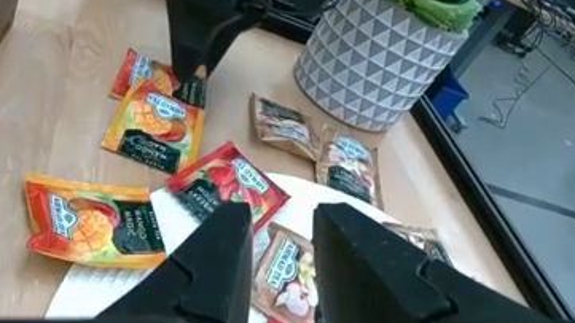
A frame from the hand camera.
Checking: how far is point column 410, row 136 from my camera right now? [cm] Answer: 58.3 cm
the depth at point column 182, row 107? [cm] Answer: 39.7 cm
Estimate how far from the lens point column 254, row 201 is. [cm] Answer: 35.9 cm
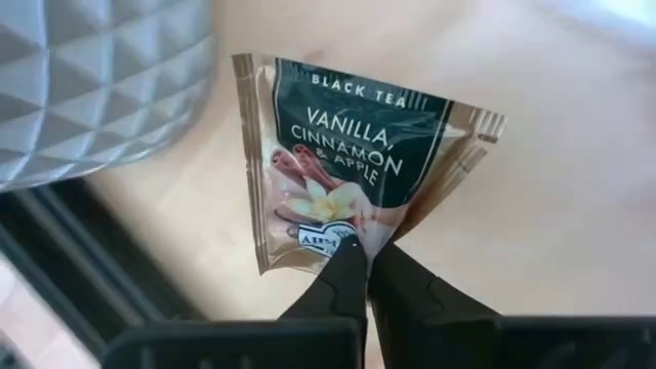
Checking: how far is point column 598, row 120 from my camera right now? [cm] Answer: 10.8 cm
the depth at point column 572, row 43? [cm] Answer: 10.5 cm
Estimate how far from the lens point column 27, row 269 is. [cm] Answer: 18.5 cm
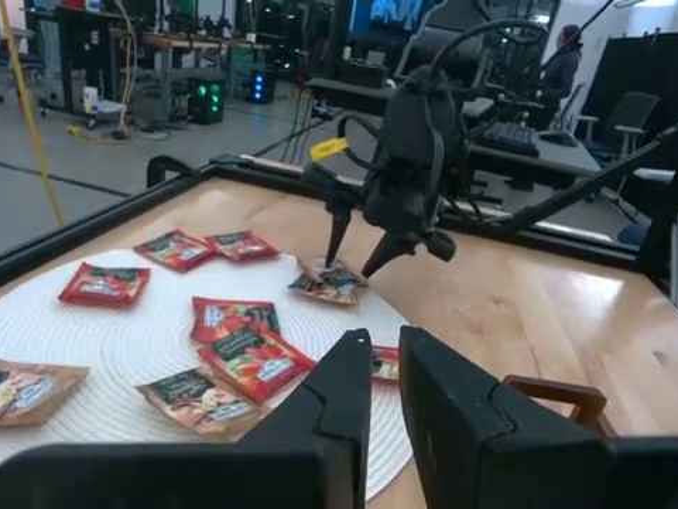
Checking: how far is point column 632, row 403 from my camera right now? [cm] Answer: 40.2 cm
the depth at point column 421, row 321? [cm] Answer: 47.2 cm
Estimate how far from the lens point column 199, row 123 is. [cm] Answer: 481.3 cm
